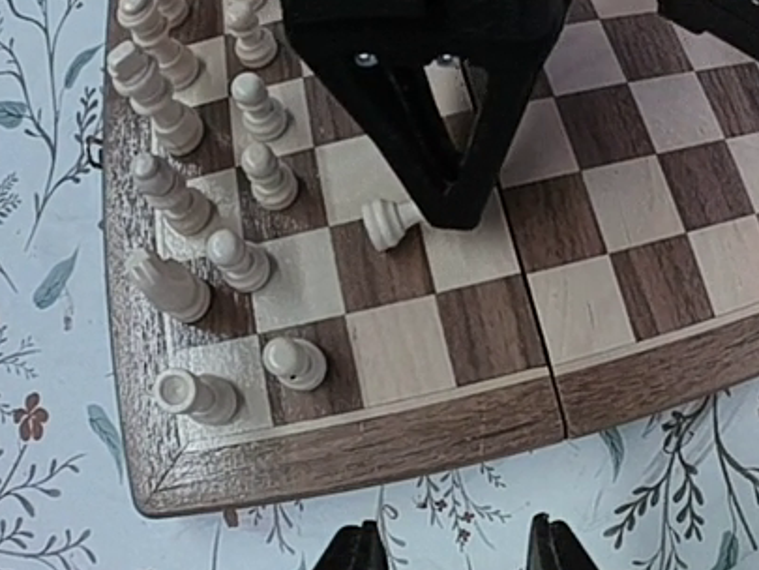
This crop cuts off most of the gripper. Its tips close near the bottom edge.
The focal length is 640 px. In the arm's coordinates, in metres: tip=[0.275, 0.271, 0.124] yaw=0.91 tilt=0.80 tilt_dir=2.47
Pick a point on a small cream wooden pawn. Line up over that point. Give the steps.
Small cream wooden pawn: at (297, 362)
Spot straight below the gripper: (451, 500)
Offset right in the image: about -0.043 m
Offset up in the image: about 0.042 m
Image right, in the arm's axes = (cos(yaw), sin(yaw)) = (cos(0.91), sin(0.91)) = (0.614, 0.790)
Image up, in the arm's axes = (-sin(yaw), cos(yaw)) = (-0.790, 0.614)
Move = offset right * image right + offset up * image up = -0.043 * (0.614, 0.790) + 0.042 * (-0.790, 0.614) = (-0.060, -0.008) m
New position = tip + move = (0.275, 0.271) + (-0.060, -0.008) = (0.215, 0.263) m
Distance to move = sqrt((-0.060)^2 + (-0.008)^2) = 0.061 m
Lined up before the move (within 0.02 m)? 0.061 >= 0.02, so no
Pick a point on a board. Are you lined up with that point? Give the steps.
Board: at (675, 244)
Spot straight below the gripper: (451, 500)
Offset right in the image: about 0.078 m
Offset up in the image: about 0.081 m
Image right, in the arm's axes = (cos(yaw), sin(yaw)) = (cos(0.91), sin(0.91)) = (0.614, 0.790)
Image up, in the arm's axes = (-sin(yaw), cos(yaw)) = (-0.790, 0.614)
Move = offset right * image right + offset up * image up = 0.078 * (0.614, 0.790) + 0.081 * (-0.790, 0.614) = (-0.016, 0.111) m
New position = tip + move = (0.275, 0.271) + (-0.016, 0.111) = (0.259, 0.382) m
Distance to move = sqrt((-0.016)^2 + 0.111^2) = 0.112 m
Lined up (within 0.02 m)? 0.112 >= 0.02, so no
